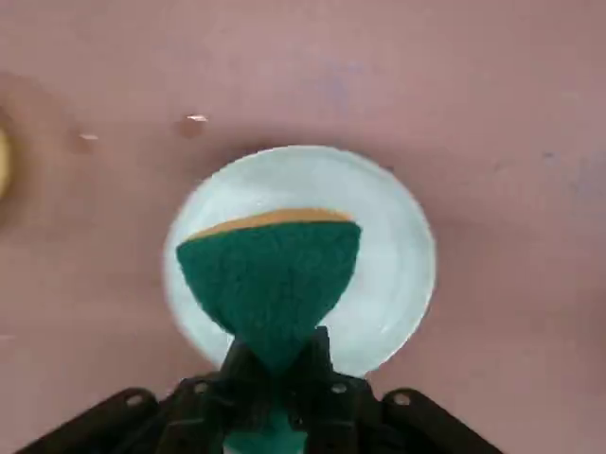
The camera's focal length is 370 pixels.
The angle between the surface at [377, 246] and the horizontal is 1 deg.
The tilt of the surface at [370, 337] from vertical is 61 deg.
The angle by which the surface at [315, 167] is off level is 22 deg.
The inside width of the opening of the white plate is 0.18 m.
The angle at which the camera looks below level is 72 deg.
